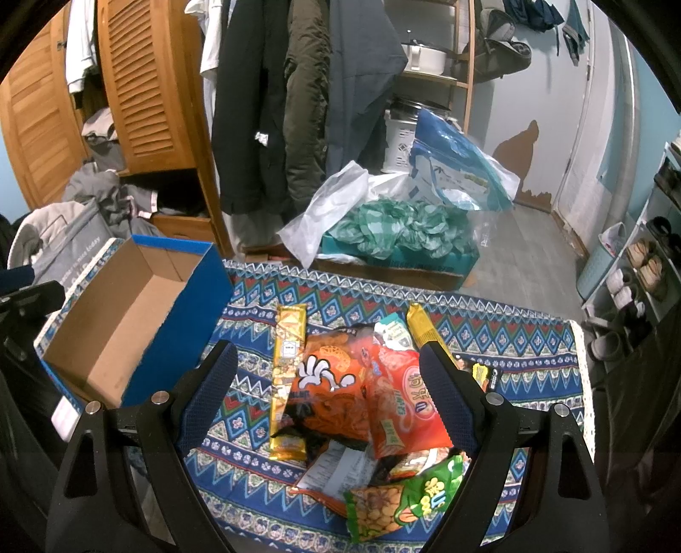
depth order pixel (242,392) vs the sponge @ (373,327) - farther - not in frame
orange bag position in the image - (332,383)
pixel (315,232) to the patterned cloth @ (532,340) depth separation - 0.22 m
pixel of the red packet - (404,404)
